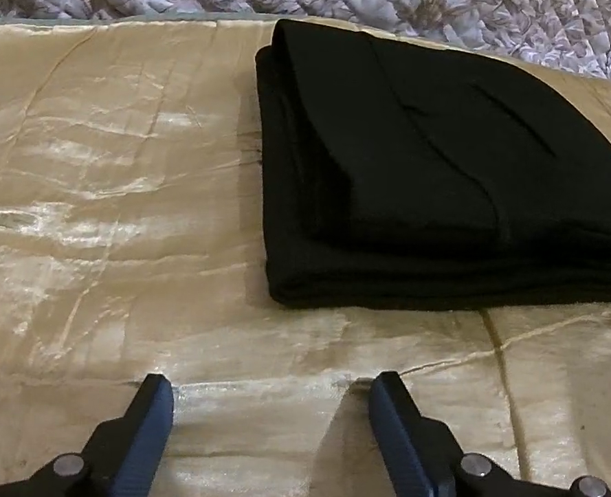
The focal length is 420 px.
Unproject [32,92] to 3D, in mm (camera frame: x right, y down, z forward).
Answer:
(-169, -102, 213)

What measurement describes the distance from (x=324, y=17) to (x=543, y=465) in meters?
0.386

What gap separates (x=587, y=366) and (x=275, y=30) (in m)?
0.223

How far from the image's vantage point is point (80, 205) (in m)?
0.168

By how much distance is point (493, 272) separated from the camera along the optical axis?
0.137m

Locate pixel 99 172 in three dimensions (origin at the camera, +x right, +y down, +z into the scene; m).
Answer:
(-0.099, -0.038, 0.185)

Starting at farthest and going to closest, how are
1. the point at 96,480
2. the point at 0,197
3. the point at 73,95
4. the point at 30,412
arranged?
the point at 73,95
the point at 0,197
the point at 30,412
the point at 96,480

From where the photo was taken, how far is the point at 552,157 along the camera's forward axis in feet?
0.542

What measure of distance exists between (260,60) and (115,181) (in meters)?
0.118

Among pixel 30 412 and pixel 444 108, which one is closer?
pixel 30 412

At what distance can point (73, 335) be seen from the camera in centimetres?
12.4

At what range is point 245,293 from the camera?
140 millimetres

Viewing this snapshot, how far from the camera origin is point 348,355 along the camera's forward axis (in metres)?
0.125

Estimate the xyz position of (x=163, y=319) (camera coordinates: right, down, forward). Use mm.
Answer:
(-46, 23, 131)

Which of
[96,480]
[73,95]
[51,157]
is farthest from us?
[73,95]

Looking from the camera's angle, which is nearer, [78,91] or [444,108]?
[444,108]

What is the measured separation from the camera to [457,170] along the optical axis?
0.476 feet

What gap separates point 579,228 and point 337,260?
0.296ft

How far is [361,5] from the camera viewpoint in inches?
13.86

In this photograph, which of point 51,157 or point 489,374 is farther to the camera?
point 51,157

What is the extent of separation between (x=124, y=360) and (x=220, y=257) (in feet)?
0.169

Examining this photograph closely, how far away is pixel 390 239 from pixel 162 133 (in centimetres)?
14.6

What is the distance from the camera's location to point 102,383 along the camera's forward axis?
0.113 metres
